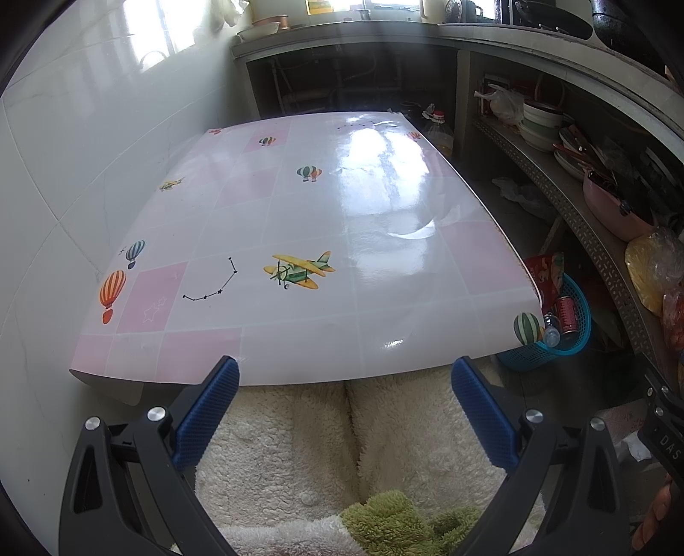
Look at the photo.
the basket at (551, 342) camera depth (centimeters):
38.4
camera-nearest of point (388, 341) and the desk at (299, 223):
point (388, 341)
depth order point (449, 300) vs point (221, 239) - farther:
point (221, 239)
